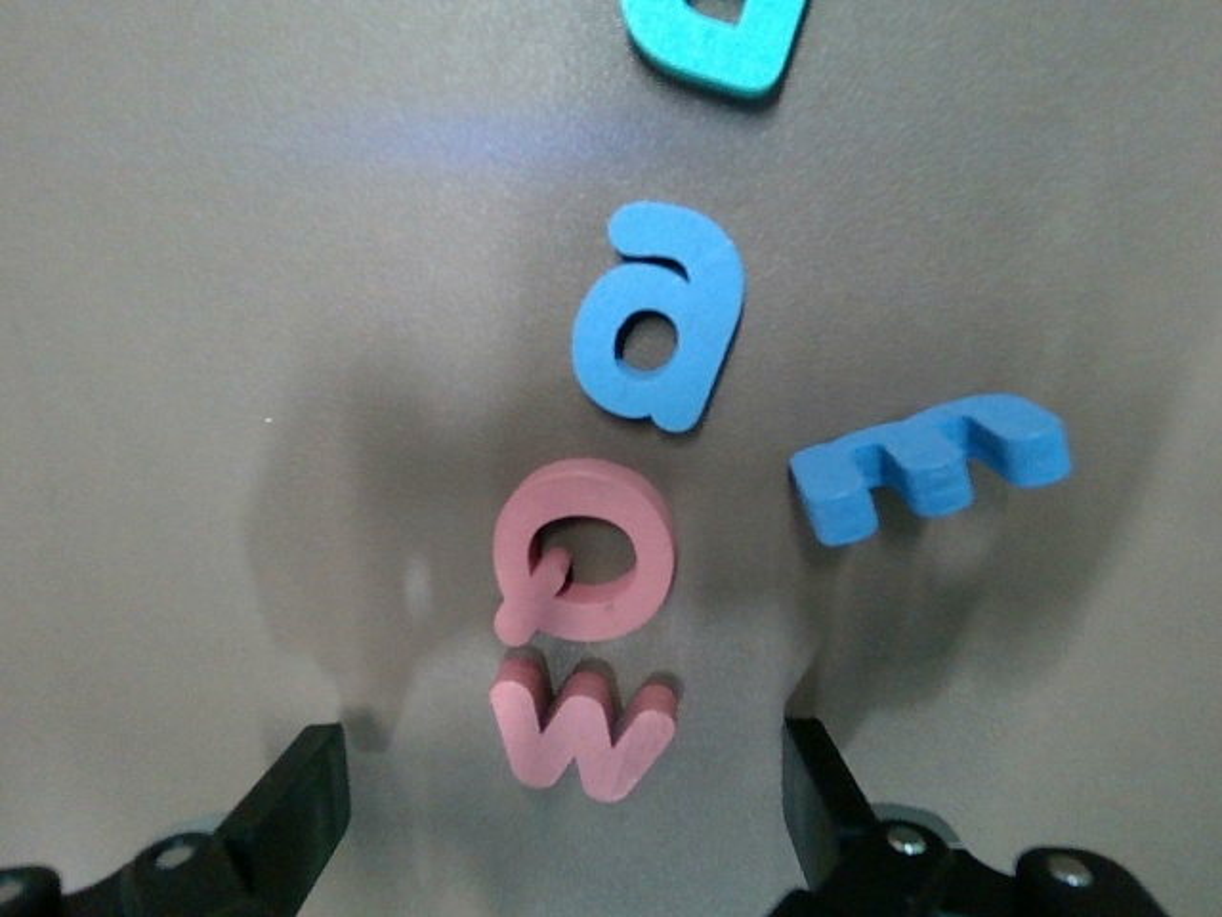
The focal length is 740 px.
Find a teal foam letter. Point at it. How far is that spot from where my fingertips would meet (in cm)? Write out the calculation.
Where the fingertips would meet: pixel (566, 730), depth ~ 16.4 cm
Teal foam letter: pixel (713, 35), depth ~ 10.0 cm
Ahead = object depth - fingertip depth = 10.0 - 16.4 = -6.4 cm
Right of the fingertips ~ 2.4 cm
Down from the fingertips ~ -11.8 cm
Distance = sqrt(ahead**2 + right**2 + down**2) = sqrt((-6.4)**2 + 2.4**2 + (-11.8)**2) = 13.6 cm
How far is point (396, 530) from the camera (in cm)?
13.7
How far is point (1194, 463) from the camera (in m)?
0.120
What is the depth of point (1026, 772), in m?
0.142
